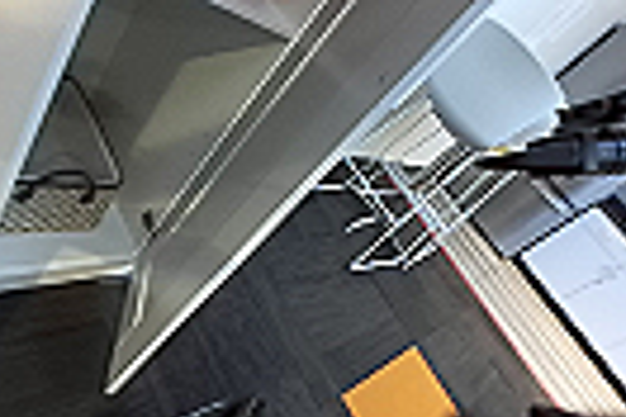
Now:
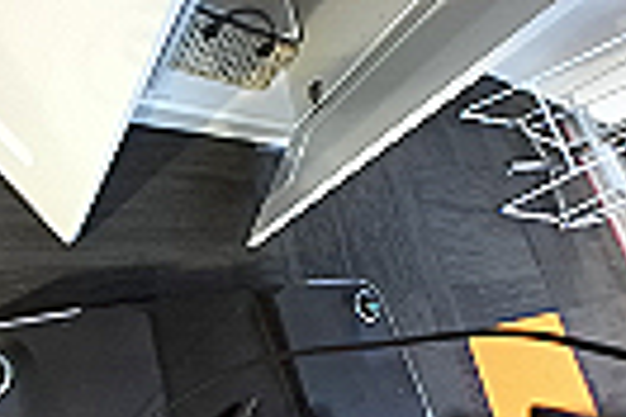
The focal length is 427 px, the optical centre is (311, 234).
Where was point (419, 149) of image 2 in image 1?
hidden
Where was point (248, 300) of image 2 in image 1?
out of view
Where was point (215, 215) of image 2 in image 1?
[65, 369]
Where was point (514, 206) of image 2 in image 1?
[360, 262]
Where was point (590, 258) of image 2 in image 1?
[432, 285]
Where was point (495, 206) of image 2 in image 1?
[344, 265]
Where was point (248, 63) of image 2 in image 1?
[72, 210]
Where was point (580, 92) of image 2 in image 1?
[390, 149]
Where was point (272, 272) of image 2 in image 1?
[140, 406]
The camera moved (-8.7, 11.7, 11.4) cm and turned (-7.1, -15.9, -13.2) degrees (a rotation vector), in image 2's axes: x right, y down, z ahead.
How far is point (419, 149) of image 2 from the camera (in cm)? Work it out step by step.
Match in image 1: hidden, so can't triangulate
Depth by eye ≈ 159.2 cm
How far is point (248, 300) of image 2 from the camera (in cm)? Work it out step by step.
Match in image 1: out of view, so can't triangulate
Depth by eye ≈ 69.2 cm
